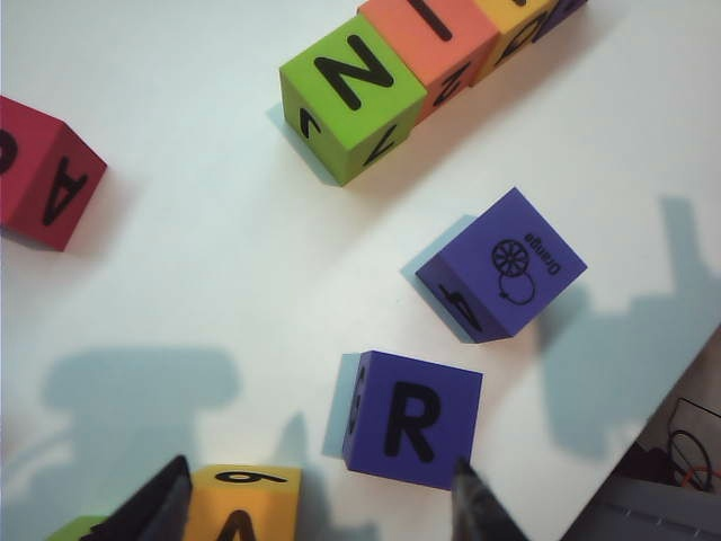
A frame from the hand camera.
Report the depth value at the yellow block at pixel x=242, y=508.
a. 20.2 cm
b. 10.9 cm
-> a
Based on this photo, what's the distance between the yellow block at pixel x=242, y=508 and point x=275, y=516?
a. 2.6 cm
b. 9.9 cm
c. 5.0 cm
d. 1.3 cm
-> d
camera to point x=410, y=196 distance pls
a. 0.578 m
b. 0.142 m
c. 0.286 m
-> c
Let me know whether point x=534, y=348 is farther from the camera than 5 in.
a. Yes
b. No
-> a
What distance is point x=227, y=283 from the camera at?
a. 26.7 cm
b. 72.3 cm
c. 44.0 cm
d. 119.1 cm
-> a
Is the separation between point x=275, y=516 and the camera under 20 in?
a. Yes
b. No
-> a
